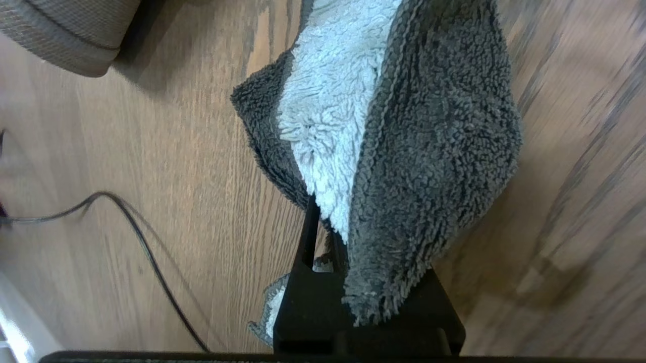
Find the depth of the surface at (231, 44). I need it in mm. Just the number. 214
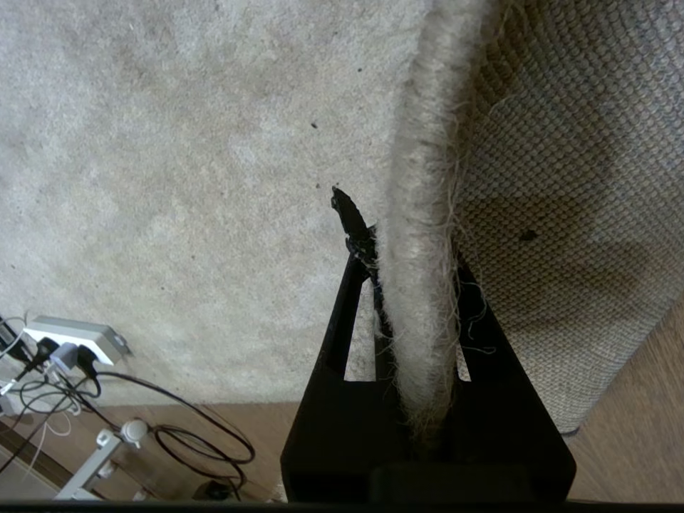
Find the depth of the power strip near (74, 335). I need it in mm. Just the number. 678
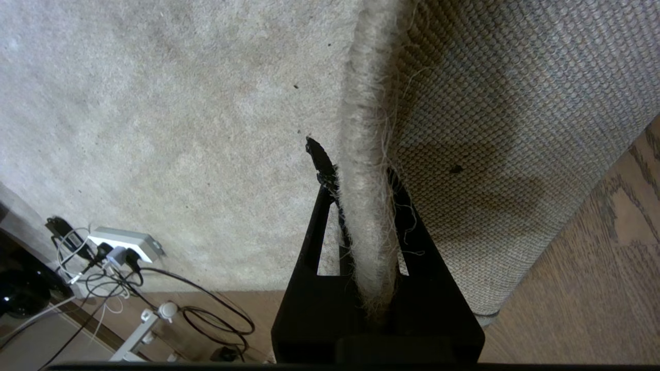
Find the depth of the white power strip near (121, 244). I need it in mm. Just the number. 658
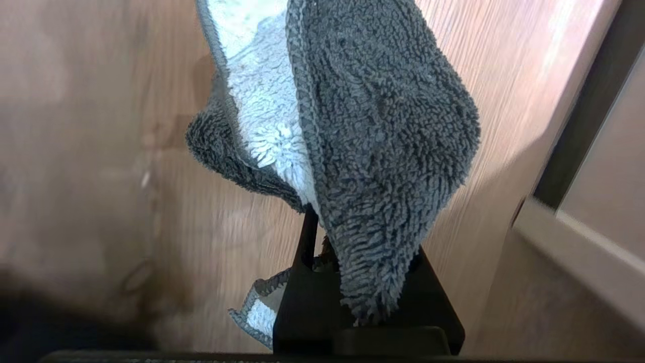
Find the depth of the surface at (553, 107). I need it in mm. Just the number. 479
